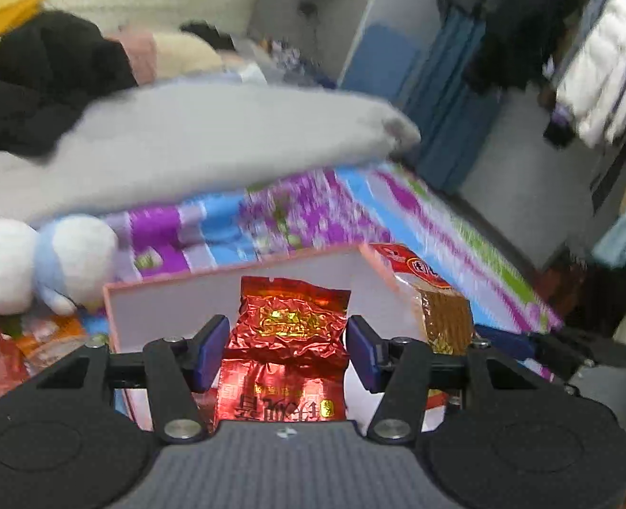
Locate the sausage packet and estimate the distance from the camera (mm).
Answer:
[437, 303], 215 mm

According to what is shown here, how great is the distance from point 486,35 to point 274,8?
1.197 metres

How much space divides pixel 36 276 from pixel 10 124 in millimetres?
366

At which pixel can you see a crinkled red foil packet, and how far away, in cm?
(289, 346), 14.3 cm

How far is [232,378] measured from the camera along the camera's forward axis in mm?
131

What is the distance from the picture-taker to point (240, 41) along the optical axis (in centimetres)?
133.7

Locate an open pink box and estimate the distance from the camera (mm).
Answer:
[156, 287], 326 mm

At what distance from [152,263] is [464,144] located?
2.155 meters

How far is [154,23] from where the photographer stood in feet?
4.301

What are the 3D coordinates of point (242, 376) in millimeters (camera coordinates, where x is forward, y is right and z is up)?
(132, -27, -48)

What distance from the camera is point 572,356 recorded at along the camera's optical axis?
16.7 cm

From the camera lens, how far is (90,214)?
44.6 cm

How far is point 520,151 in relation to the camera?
1.919m

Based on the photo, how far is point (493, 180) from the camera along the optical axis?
211.8cm

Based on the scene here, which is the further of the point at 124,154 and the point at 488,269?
the point at 488,269

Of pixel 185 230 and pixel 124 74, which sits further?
pixel 124 74

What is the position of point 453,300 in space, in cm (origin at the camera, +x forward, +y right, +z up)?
(22.3, 9.3, -3.1)

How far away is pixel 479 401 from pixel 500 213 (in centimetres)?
242.6

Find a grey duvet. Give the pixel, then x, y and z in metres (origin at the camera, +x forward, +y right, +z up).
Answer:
[194,146], at (0.609, -0.216, 0.198)

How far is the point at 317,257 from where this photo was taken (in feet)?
1.445

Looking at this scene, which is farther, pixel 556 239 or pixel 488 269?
pixel 556 239
